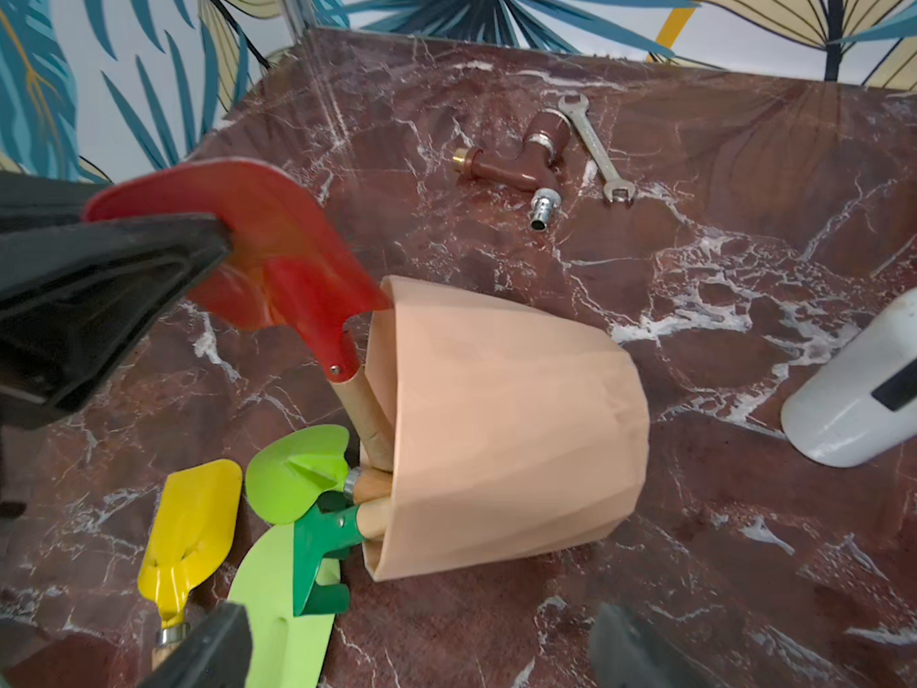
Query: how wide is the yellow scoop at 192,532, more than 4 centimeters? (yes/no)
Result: Yes.
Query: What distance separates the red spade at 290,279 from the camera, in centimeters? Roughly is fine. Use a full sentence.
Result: The red spade at 290,279 is at a depth of 16 centimeters.
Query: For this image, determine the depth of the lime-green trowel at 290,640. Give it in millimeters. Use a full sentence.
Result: The range from the camera to the lime-green trowel at 290,640 is 274 millimeters.
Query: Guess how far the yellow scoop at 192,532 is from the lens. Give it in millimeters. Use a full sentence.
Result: The camera sees the yellow scoop at 192,532 at a depth of 300 millimeters.
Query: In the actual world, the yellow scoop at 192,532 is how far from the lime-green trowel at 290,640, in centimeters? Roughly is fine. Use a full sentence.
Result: The distance from the yellow scoop at 192,532 to the lime-green trowel at 290,640 is 9 centimeters.
